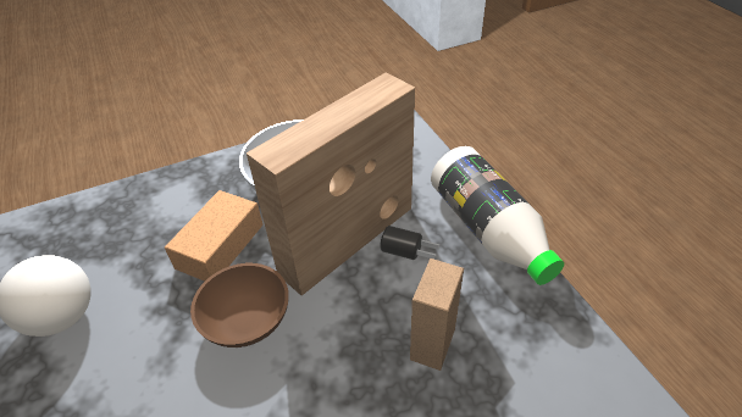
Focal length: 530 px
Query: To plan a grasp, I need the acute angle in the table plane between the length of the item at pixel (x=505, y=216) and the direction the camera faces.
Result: roughly 25 deg
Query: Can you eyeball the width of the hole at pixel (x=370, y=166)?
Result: roughly 1.4cm
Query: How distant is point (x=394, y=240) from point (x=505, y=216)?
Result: roughly 10.5cm
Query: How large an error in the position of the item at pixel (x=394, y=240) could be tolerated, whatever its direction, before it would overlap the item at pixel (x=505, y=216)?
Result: roughly 3.3cm
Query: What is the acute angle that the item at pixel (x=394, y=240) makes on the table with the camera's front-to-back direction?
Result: roughly 68 deg
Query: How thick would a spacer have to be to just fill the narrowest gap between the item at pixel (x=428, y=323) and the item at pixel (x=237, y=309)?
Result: roughly 10.6cm
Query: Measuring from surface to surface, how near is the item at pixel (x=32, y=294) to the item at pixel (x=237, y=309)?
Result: roughly 9.0cm
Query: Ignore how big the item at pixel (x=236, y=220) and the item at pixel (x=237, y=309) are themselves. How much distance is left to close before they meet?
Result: roughly 1.3cm
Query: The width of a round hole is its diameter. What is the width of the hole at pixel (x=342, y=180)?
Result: roughly 3.0cm
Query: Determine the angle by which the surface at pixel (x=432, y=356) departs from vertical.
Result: roughly 0 deg
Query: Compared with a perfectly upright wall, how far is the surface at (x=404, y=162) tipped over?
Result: roughly 0 deg
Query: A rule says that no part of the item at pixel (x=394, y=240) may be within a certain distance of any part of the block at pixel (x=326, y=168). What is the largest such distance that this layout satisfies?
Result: roughly 0.9cm
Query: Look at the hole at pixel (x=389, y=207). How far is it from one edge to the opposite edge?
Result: roughly 2.6cm
